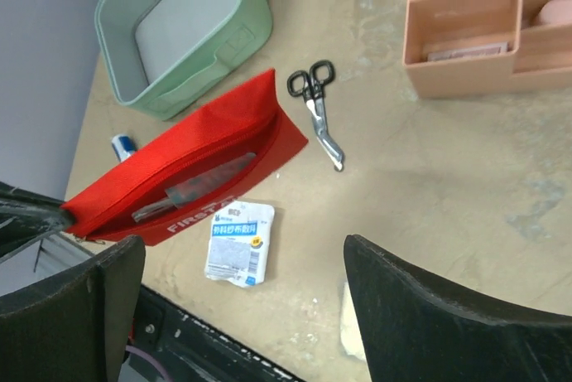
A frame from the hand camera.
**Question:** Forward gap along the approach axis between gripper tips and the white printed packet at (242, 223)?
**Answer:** 7.9in

